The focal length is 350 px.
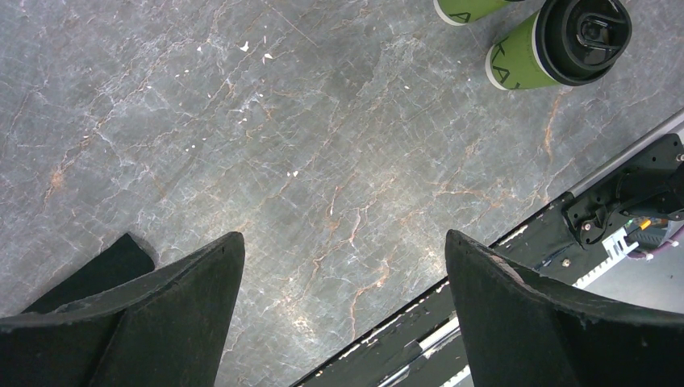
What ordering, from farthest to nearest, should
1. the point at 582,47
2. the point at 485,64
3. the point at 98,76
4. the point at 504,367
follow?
the point at 485,64
the point at 98,76
the point at 582,47
the point at 504,367

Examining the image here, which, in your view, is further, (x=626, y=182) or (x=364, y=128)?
(x=626, y=182)

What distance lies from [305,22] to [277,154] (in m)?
0.147

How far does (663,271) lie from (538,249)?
0.700ft

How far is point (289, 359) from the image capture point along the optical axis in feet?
1.351

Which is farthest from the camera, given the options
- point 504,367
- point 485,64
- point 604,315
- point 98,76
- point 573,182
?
point 573,182

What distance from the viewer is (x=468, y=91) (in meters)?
0.421

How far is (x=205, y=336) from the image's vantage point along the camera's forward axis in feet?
0.351

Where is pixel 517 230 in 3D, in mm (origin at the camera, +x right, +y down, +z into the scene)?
(222, 46, 453)

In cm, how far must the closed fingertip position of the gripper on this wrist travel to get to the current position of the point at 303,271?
26.9

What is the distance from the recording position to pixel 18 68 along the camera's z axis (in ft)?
1.090

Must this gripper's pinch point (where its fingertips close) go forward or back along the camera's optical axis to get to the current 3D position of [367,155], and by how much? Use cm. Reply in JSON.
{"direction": "forward", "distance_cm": 25.6}

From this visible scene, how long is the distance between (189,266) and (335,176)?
30.3cm

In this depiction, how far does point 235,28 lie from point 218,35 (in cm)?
1.9

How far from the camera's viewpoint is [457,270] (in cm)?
13.0

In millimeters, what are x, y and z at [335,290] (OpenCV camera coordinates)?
(-14, 114, 414)

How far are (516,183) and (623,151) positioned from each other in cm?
16.8

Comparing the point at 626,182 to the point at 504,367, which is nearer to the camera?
the point at 504,367

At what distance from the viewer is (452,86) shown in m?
0.416

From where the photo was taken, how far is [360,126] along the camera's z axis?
1.314ft

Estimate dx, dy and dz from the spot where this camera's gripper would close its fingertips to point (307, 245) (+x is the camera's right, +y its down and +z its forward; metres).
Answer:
(-0.044, 0.040, 0.253)

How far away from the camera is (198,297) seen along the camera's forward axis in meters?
0.102

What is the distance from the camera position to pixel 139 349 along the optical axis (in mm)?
73

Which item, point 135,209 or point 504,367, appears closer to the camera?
point 504,367

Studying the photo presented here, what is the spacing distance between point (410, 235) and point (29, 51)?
1.430 feet

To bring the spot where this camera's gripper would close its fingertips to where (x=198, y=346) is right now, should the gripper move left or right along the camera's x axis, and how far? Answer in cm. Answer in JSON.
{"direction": "left", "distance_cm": 4.2}

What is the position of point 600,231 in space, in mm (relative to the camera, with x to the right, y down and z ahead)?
(339, 50, 463)
